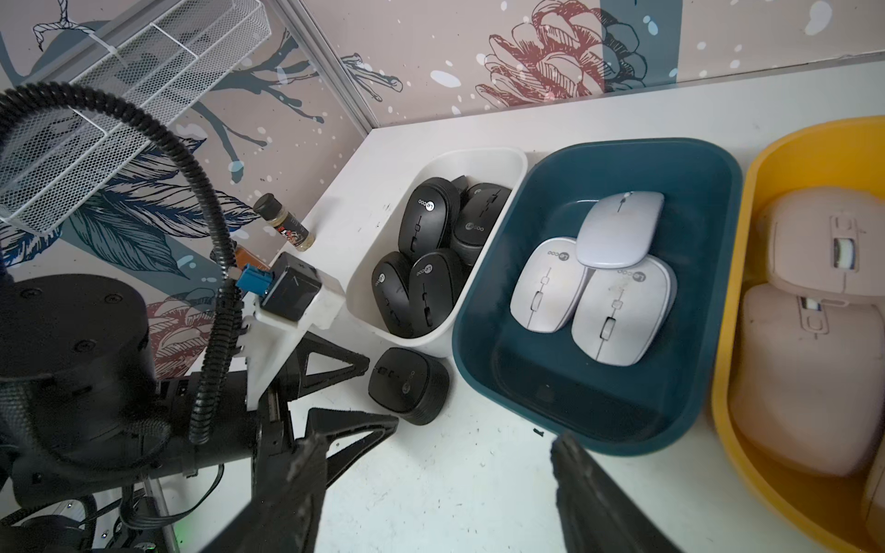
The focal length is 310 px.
Query: How wide must the gripper open to fit around the white mice at (x=551, y=283)? Reply in plain English.
Result: The white mice at (x=551, y=283) measures 0.056 meters across.
Query: how far is the black mouse at (x=434, y=200) from the blue bin at (x=628, y=409) in real life
Reply in plain English.
Result: Between the blue bin at (x=628, y=409) and the black mouse at (x=434, y=200), the distance is 0.248 meters.
Query: Checking: how far is the yellow box at (x=788, y=167) from the white mice at (x=551, y=283)? Reply in plain English.
Result: The Euclidean distance from the yellow box at (x=788, y=167) to the white mice at (x=551, y=283) measures 0.180 meters.
Query: How far does the white mice at (x=551, y=283) lie from the point of view of this shot? Reply in plain English.
Result: The estimated depth of the white mice at (x=551, y=283) from the camera is 0.282 meters.
